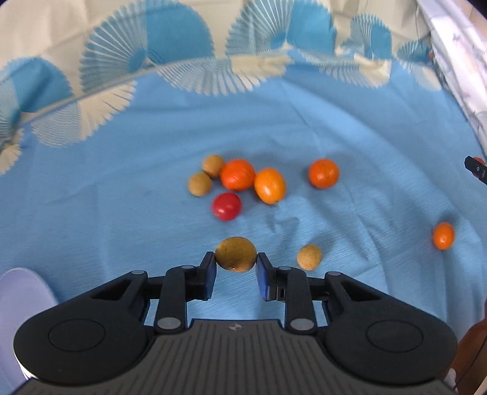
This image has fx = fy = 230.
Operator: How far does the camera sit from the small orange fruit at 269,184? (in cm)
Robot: From where the picture was taken, the small orange fruit at 269,184 is about 23.8 cm away.
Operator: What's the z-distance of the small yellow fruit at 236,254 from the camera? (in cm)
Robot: Seen from the camera, the small yellow fruit at 236,254 lies at a depth of 13.7 cm.
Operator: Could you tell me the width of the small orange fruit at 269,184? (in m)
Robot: The breadth of the small orange fruit at 269,184 is about 0.033 m.
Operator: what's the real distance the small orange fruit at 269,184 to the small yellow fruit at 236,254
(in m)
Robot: distance from the small orange fruit at 269,184 to the small yellow fruit at 236,254 is roughly 0.119 m
